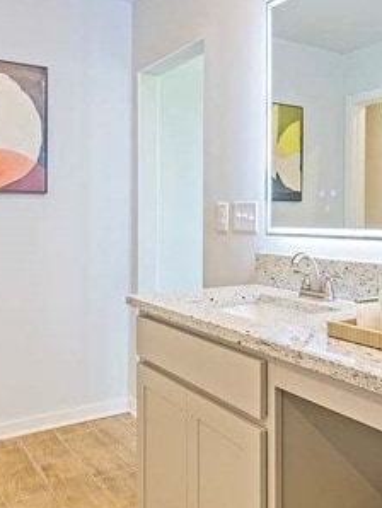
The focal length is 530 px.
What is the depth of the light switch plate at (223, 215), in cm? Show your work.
Opposite edges: (222, 202), (222, 233)
True span ~ 14.0 cm
Apparent span = 233 - 202 = 31 px
Distance = focal length * true span / apparent span = 530 * 14.0 / 31 = 239.4 cm
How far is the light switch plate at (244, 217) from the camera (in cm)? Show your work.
Opposite edges: (244, 201), (244, 233)
True span ~ 13.5 cm
Apparent span = 233 - 201 = 32 px
Distance = focal length * true span / apparent span = 530 * 13.5 / 32 = 223.6 cm
